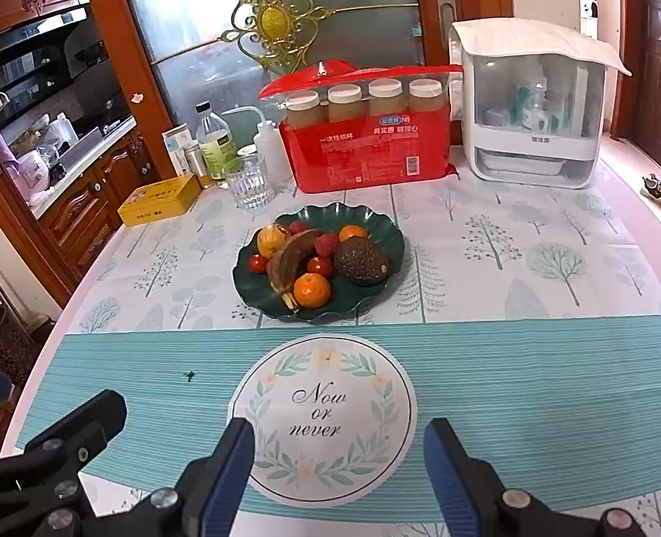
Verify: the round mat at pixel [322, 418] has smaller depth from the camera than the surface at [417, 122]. yes
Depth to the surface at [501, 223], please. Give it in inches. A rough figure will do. 21 in
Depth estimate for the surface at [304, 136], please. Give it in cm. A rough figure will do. 60 cm
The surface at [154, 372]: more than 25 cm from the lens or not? yes
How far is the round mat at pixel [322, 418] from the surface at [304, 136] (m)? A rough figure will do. 0.45 m
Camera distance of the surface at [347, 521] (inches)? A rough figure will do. 11 in
